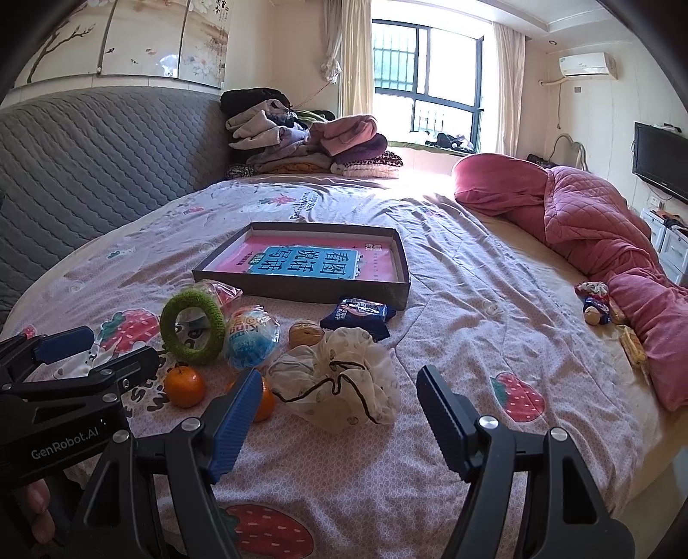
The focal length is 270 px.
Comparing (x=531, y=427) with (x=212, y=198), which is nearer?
(x=531, y=427)

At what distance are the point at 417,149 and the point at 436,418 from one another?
3.092 metres

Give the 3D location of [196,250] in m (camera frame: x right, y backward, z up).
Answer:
(-0.281, -0.453, 0.098)

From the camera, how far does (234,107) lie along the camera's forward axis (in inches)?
46.29

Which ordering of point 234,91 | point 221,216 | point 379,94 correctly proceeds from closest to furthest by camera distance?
point 221,216 < point 234,91 < point 379,94

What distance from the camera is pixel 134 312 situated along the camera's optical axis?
28.4 centimetres

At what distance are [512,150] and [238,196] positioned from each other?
301.7 cm

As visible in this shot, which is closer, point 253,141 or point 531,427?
point 531,427

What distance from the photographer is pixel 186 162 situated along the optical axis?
0.954 meters

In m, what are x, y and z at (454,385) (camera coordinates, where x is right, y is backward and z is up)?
(0.106, -0.222, -0.079)

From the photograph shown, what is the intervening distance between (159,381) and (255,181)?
996 millimetres

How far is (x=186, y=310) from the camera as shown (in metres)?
0.237

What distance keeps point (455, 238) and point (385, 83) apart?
3395 millimetres

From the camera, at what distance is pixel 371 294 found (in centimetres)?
32.4

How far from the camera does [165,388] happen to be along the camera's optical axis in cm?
18.8

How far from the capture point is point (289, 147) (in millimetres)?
1260

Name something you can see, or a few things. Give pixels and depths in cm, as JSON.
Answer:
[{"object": "pink book", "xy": [310, 265], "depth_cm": 41.7}, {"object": "shallow box", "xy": [301, 290], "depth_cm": 32.9}, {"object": "drawstring pouch", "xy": [340, 383], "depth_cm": 17.5}]

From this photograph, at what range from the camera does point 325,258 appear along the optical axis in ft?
1.436
